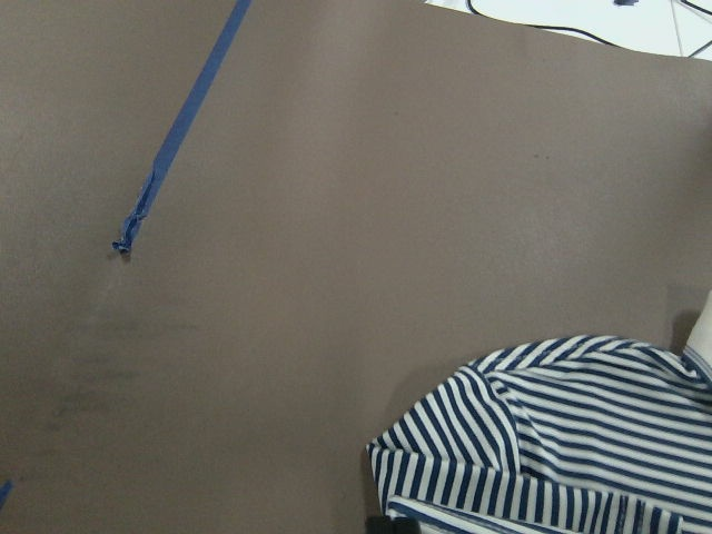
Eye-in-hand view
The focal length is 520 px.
Query: From where the camera stands, is the surface at x=328, y=327 or the surface at x=89, y=109 closer?
Result: surface at x=328, y=327
Query: What's the range from the camera to the surface at x=11, y=105? Use cm. Just the number.
Result: 30.0
Query: whats closer to the camera the surface at x=206, y=195 or the surface at x=446, y=114
Result: surface at x=206, y=195
Query: Estimate the distance between the camera and the surface at x=533, y=412. Use cm. Just the number.
Result: 23.9
Query: What depth does the camera see the surface at x=190, y=284 at? Use cm. Just the number.
Result: 25.7
